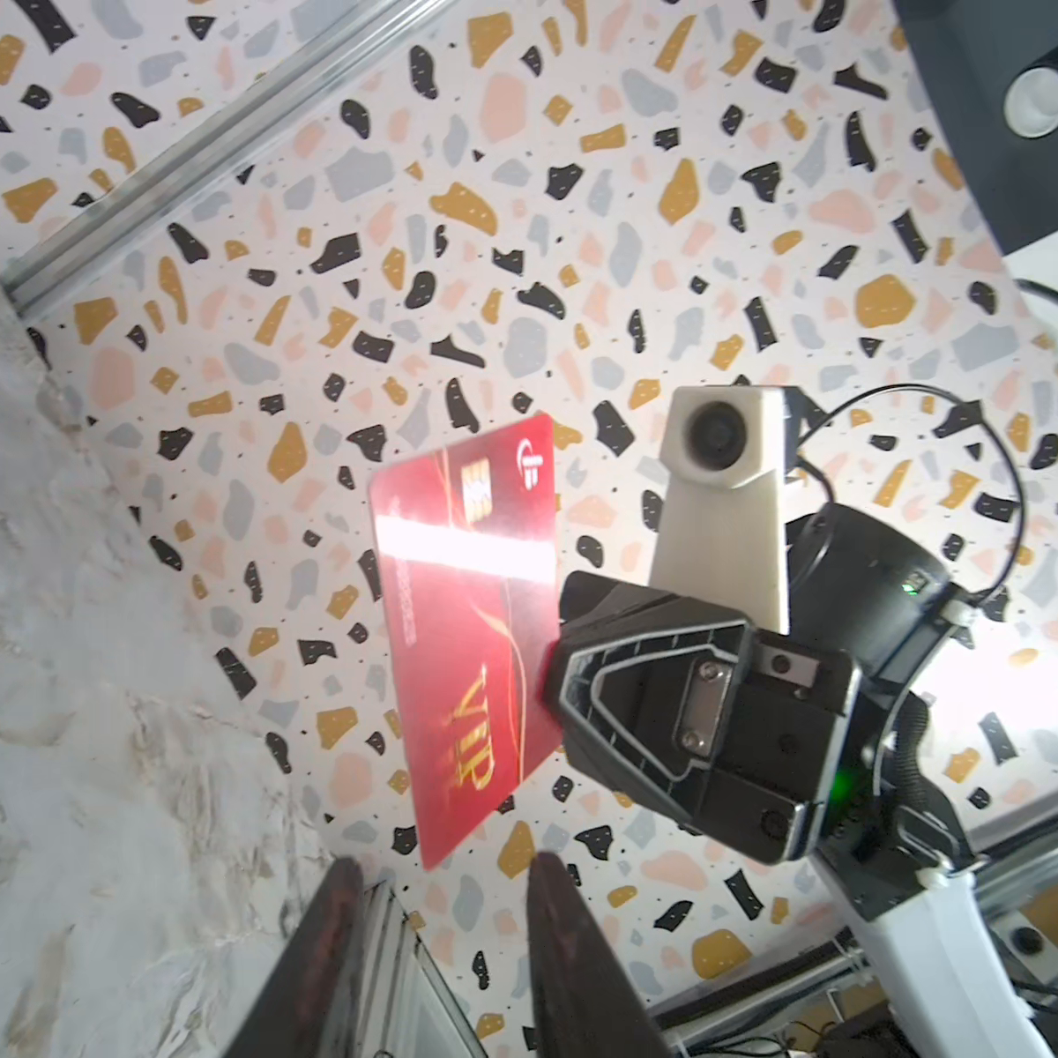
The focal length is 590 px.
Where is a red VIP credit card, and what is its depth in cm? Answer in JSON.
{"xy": [465, 504], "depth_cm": 12.3}
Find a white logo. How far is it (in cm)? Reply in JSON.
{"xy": [529, 460], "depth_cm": 13.6}
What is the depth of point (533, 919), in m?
0.08
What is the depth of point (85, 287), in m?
0.62
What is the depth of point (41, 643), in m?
0.40
